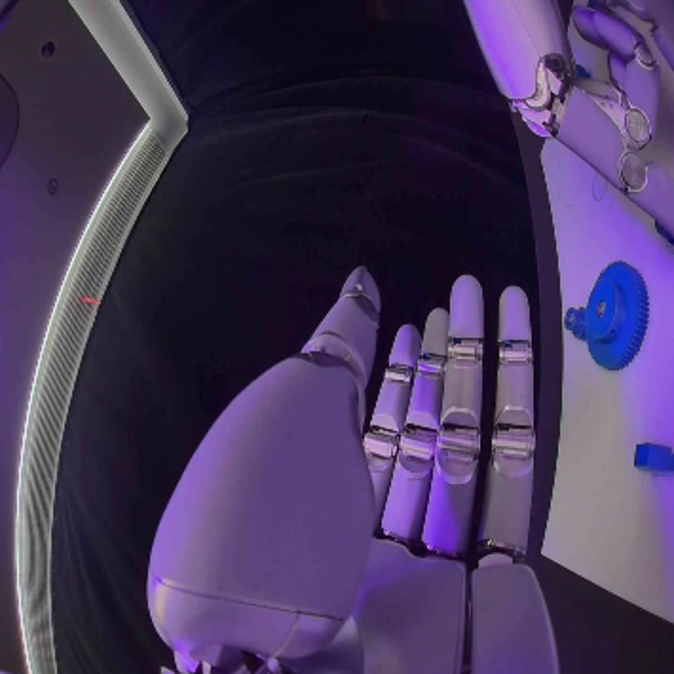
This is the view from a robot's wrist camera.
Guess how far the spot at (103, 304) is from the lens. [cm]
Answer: 85.4 centimeters.
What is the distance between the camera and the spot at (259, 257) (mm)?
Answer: 643 millimeters.
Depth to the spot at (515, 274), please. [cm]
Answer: 46.7 centimeters.
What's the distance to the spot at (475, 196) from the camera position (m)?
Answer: 0.548 meters.
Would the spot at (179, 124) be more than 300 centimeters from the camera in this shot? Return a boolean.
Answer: False
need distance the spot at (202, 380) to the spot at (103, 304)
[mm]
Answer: 770 millimeters.
